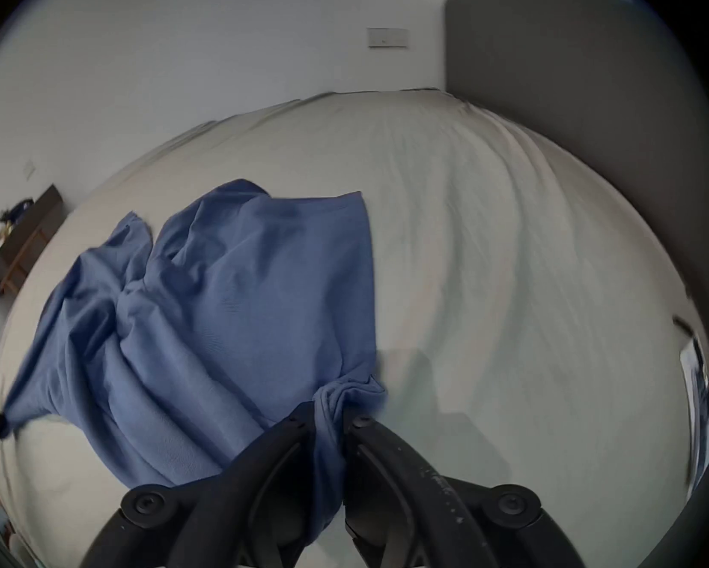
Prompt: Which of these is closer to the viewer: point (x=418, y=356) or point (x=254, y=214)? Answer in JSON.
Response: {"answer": "point (x=418, y=356)"}

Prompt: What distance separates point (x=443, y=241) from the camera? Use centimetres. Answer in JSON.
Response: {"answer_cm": 20.1}

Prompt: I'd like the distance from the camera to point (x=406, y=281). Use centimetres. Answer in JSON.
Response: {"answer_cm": 17.7}

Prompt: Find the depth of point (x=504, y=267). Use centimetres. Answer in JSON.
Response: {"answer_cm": 17.9}

